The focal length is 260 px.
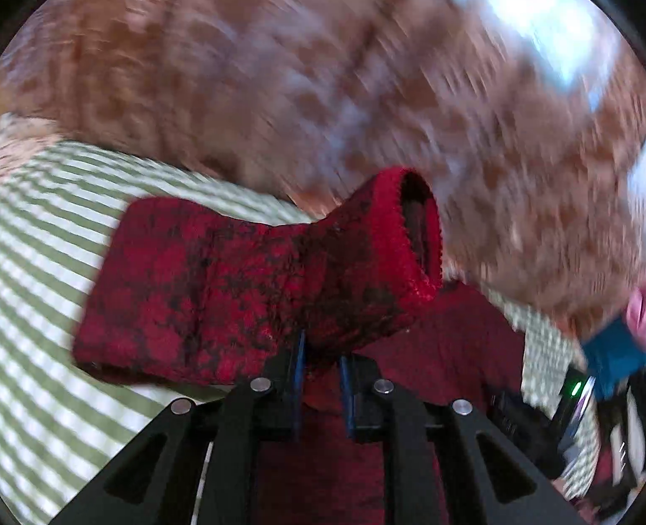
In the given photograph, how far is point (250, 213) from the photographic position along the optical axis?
12.43 inches

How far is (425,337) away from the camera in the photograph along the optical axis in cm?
25.6

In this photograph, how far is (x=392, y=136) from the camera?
1.027 ft

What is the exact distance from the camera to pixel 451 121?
0.266 meters

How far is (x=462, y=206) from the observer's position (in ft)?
1.265

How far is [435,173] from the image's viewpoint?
32.8cm

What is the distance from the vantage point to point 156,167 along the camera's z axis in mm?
313

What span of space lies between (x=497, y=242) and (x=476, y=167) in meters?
0.145

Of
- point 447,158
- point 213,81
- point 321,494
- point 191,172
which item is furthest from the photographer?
point 191,172

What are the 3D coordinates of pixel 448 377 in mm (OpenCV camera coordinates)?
(132, 118, 227)

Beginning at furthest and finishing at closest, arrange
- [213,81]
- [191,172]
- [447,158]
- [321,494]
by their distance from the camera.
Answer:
[191,172], [447,158], [213,81], [321,494]

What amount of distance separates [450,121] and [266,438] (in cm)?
35.9

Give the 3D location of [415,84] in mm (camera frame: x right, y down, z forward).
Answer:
(119, -229, 258)

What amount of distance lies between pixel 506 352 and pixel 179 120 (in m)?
0.555

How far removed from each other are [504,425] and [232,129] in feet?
1.598

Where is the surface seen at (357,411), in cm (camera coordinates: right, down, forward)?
(1.1, 4.5, 6.9)

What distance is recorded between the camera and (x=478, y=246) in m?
0.415

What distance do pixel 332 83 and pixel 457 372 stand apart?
355 mm

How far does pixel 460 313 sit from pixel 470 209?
0.186m

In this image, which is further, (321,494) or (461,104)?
(461,104)

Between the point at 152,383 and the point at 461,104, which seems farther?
the point at 461,104

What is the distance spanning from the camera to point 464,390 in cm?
21.9

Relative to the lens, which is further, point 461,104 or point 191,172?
point 191,172
